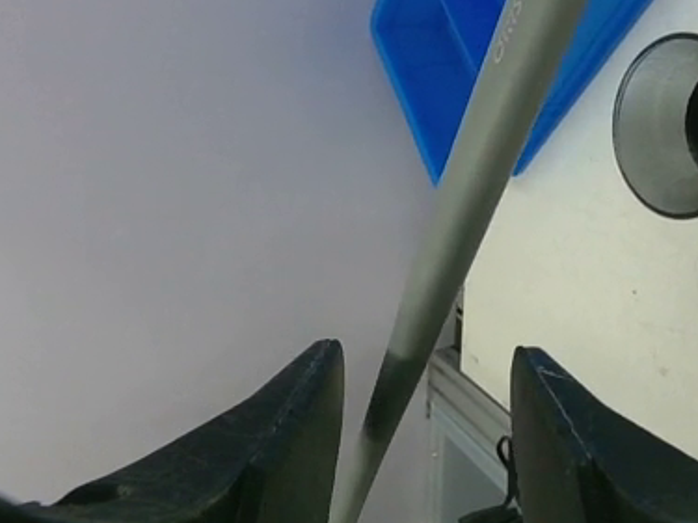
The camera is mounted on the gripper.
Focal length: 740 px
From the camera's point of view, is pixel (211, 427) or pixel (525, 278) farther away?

pixel (525, 278)

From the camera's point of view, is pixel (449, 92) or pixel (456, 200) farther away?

pixel (449, 92)

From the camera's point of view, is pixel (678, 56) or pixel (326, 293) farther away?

pixel (326, 293)

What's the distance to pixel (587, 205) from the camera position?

about 578 millimeters

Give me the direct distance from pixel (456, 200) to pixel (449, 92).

about 584 millimeters

